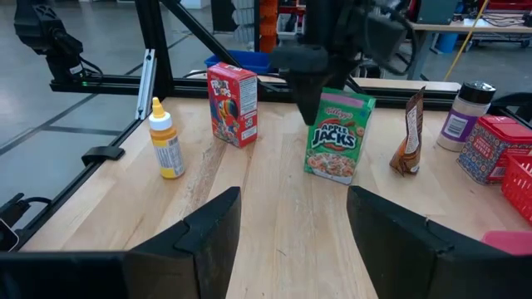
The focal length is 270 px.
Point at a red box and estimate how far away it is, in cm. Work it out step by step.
Position in the image: (490, 149)
Opposite edges: (473, 178), (515, 119)
Span in pixels = √((515 − 473)² + (178 − 119)²) = 72 px
True span ≈ 9.7 cm
Depth = focal length × true span ÷ span in pixels = 270 × 9.7 ÷ 72 = 36.4 cm
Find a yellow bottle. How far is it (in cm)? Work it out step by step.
Position in the image: (167, 141)
Opposite edges: (154, 97), (174, 178)
Span in pixels = √((174 − 154)² + (178 − 97)²) = 83 px
True span ≈ 11.8 cm
Depth = focal length × true span ÷ span in pixels = 270 × 11.8 ÷ 83 = 38.4 cm
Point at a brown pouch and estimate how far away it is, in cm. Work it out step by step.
Position in the image: (407, 144)
Opposite edges: (401, 174), (423, 101)
Span in pixels = √((423 − 401)² + (174 − 101)²) = 76 px
True span ≈ 11.2 cm
Depth = focal length × true span ÷ span in pixels = 270 × 11.2 ÷ 76 = 39.8 cm
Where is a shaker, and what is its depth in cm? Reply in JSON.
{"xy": [465, 117], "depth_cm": 42.3}
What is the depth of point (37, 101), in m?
2.468
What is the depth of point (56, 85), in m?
0.633
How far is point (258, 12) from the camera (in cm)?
226.8
